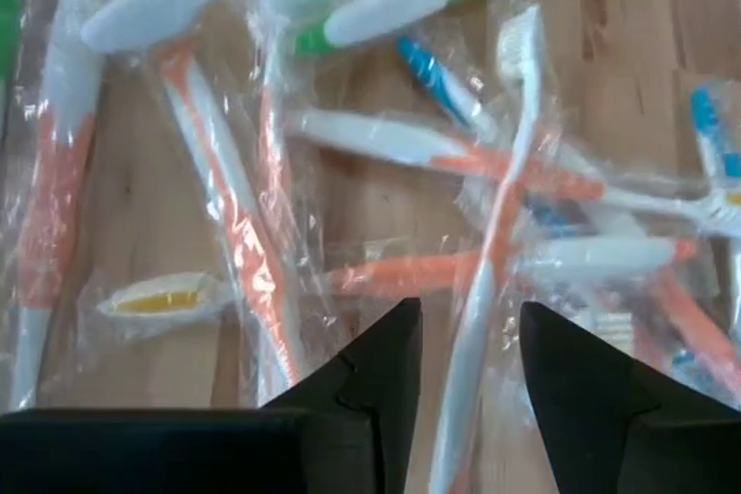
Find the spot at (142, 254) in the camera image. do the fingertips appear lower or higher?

Lower.

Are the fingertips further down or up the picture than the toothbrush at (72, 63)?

Down.

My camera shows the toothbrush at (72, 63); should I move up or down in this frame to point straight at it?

Up.

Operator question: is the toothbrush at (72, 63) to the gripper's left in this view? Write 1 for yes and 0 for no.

1

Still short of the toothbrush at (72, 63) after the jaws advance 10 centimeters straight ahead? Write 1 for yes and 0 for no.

0

